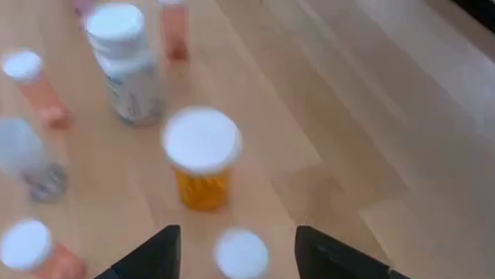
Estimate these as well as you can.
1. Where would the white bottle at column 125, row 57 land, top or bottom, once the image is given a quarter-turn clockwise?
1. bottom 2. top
2
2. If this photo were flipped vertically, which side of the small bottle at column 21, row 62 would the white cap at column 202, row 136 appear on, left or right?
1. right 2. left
1
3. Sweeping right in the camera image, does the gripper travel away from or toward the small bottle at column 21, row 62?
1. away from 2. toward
1
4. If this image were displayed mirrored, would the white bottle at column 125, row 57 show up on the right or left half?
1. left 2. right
2
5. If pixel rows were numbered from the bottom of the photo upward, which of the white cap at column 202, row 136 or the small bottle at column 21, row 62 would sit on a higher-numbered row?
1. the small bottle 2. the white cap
1
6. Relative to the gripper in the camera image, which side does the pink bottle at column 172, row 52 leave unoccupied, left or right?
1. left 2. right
2
